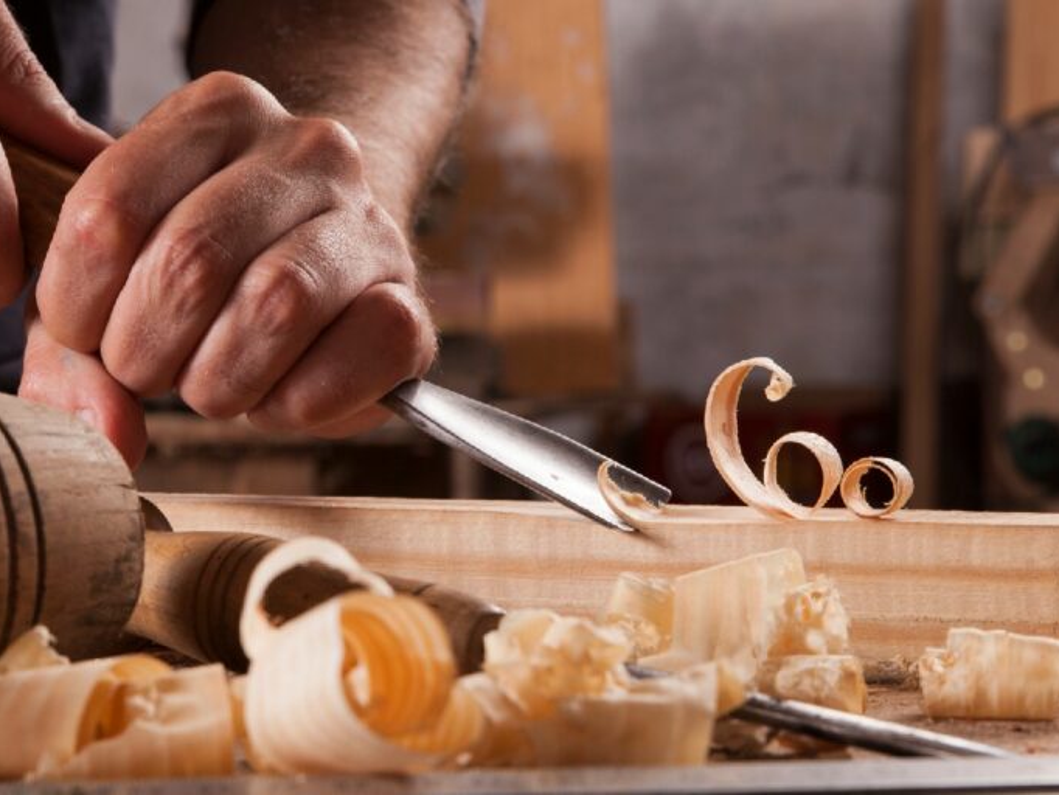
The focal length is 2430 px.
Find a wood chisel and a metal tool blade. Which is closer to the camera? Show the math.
Wood chisel: at (409, 401), depth: about 71.1 cm
Metal tool blade: at (847, 725), depth: about 54.4 cm
Compare the depths: 54.4 < 71.1
Closer to the camera: metal tool blade
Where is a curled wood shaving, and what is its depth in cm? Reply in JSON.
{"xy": [84, 722], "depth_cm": 53.6}
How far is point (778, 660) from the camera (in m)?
0.610
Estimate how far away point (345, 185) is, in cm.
73.5
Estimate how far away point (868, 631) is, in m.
0.671
